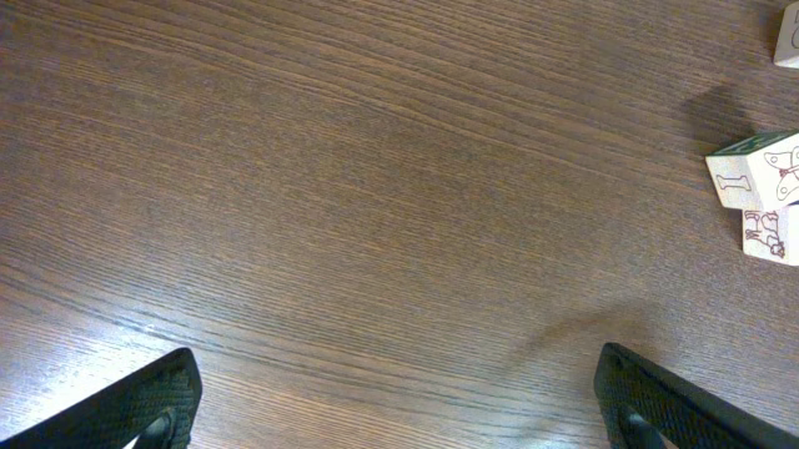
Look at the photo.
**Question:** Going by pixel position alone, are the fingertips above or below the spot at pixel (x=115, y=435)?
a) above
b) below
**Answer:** a

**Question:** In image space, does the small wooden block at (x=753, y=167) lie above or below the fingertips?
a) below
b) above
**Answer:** b

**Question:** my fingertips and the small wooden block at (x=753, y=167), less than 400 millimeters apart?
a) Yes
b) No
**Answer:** a

